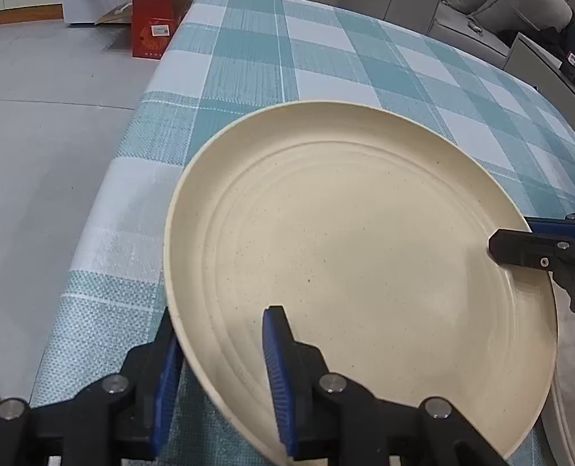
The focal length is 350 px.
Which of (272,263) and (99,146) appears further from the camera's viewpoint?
(99,146)

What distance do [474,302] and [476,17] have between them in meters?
1.720

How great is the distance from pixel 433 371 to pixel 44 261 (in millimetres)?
709

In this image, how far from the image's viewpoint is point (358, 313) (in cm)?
14.7

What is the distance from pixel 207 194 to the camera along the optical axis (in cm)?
14.7

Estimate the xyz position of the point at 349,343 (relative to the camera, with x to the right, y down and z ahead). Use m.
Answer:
(0.026, 0.045, 0.138)

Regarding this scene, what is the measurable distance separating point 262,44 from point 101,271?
0.271 metres

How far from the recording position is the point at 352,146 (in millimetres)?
199

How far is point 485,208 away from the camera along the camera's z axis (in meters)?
0.193

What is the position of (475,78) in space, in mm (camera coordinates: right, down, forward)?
(288, -221, 432)

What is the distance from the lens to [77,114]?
837 millimetres

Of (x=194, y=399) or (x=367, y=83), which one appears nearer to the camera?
(x=194, y=399)

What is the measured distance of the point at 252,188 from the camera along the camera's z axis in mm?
164

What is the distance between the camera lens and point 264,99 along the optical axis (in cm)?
24.9

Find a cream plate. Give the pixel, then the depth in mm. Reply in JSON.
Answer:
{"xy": [360, 263], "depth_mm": 162}

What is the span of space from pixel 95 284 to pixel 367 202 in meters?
0.140

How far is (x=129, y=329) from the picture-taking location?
0.130 meters

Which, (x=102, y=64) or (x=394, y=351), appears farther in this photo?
(x=102, y=64)
